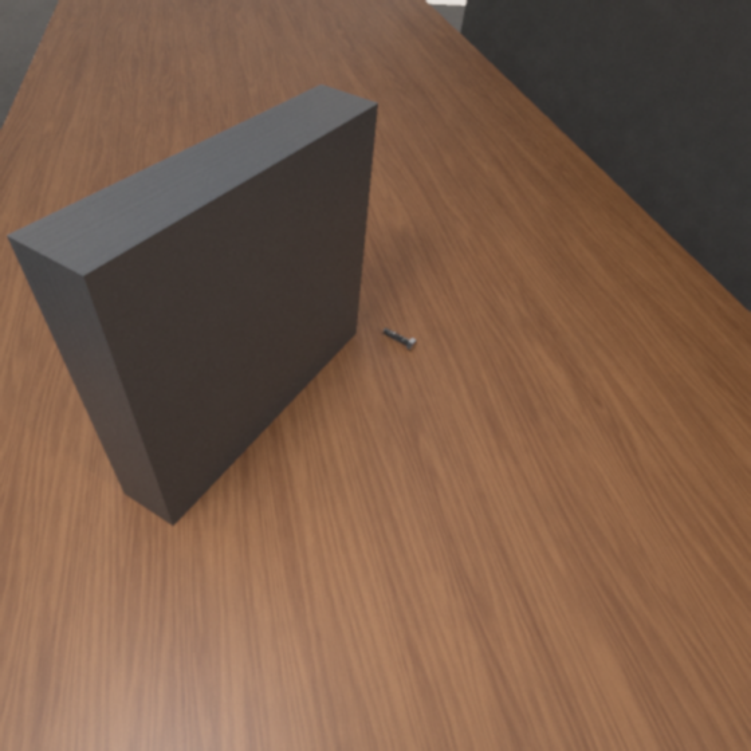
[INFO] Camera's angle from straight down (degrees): 43
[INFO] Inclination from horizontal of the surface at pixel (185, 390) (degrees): 90
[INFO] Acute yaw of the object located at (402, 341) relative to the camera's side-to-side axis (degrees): 34
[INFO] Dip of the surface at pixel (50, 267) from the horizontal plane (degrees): 89
